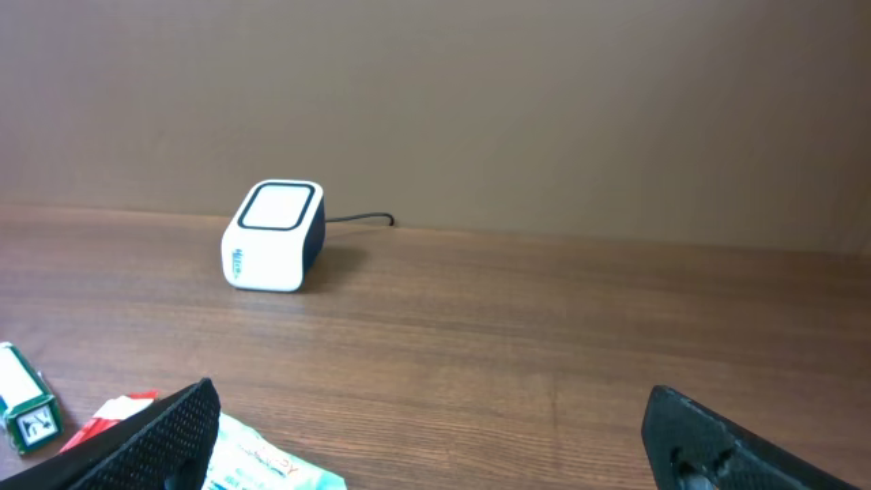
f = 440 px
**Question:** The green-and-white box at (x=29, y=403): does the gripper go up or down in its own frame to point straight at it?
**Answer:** down

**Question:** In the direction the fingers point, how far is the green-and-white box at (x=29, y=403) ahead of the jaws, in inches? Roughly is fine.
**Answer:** 6 inches

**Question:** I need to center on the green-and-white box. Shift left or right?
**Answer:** left

